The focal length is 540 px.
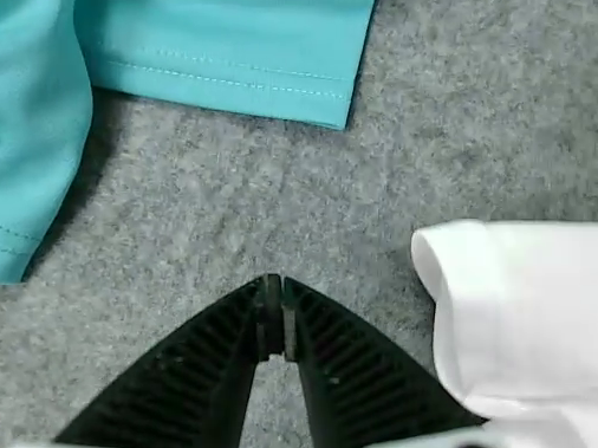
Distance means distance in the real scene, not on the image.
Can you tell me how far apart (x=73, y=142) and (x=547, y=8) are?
0.173 metres

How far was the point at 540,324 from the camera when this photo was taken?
17.2 centimetres

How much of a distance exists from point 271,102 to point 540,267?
4.13 inches

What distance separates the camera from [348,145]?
0.192 m

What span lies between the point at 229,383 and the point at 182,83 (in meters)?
0.125

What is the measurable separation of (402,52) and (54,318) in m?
0.156

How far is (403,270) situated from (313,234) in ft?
0.112

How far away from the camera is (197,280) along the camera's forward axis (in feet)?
0.627

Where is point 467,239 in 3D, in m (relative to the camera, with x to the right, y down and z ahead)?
(0.055, 0.005, 0.175)

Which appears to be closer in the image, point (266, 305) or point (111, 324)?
point (266, 305)

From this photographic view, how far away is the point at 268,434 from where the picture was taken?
18.9 cm

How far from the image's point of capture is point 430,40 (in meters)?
0.193

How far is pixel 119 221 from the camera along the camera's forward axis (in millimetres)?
192

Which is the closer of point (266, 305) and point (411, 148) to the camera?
point (266, 305)

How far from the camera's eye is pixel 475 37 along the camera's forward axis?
193 mm

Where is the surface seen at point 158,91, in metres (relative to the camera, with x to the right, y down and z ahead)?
(-0.050, -0.048, 0.192)

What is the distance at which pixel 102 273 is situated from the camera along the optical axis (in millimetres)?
192

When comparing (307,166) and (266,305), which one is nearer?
(266,305)

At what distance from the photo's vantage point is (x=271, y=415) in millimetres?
189

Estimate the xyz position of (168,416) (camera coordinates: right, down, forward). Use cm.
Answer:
(-2.1, 3.0, 8.6)

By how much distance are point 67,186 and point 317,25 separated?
0.103 meters
